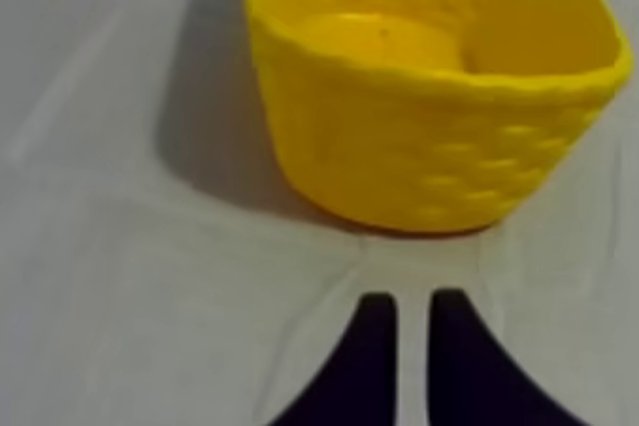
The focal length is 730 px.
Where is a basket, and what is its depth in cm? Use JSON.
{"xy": [430, 110], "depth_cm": 31.5}
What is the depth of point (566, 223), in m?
0.432
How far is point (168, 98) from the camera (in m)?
0.436
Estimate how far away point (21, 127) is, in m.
0.389
